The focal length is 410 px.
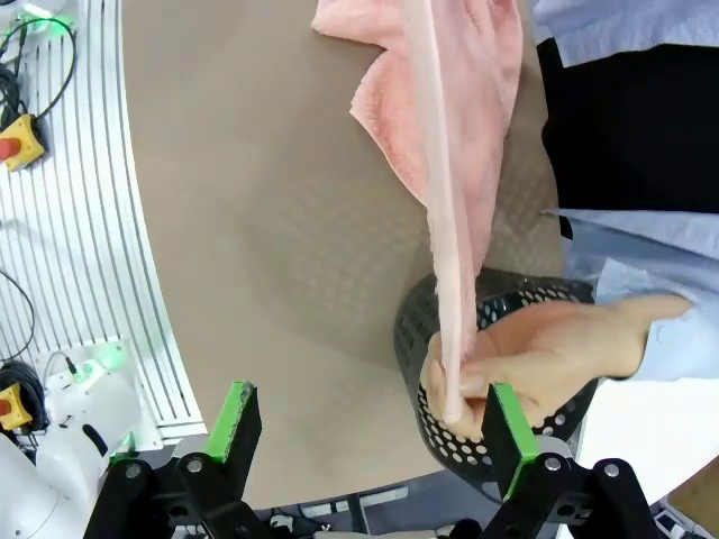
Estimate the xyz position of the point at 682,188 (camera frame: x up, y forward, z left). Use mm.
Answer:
(98, 343, -355)

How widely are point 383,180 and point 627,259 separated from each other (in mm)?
332

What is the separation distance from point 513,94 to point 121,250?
674mm

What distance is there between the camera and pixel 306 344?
54.9 centimetres

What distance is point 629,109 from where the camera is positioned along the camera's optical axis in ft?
1.29

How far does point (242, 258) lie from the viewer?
50.9cm

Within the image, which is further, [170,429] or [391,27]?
[170,429]

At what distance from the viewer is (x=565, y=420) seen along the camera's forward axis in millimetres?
444

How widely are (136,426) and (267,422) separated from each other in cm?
32.0

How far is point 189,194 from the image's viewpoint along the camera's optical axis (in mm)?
480

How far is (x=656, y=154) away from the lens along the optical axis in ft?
1.21

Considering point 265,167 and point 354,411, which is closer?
point 265,167

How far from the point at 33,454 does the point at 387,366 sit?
0.83 m

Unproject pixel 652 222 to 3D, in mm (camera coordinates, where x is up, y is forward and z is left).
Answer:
(61, 375, -328)

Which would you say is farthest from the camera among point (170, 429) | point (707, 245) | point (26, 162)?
point (170, 429)

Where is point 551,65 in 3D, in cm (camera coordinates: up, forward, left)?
(32.0, 51.2, -28.6)

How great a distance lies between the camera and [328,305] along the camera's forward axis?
0.54 meters

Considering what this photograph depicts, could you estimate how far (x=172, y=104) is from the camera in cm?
45.0

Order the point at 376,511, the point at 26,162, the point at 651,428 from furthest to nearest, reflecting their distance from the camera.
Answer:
the point at 376,511, the point at 651,428, the point at 26,162

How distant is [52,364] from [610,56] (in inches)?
41.45

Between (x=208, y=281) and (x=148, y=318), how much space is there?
229 millimetres

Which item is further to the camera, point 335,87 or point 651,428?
point 651,428

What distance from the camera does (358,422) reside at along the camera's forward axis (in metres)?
0.59
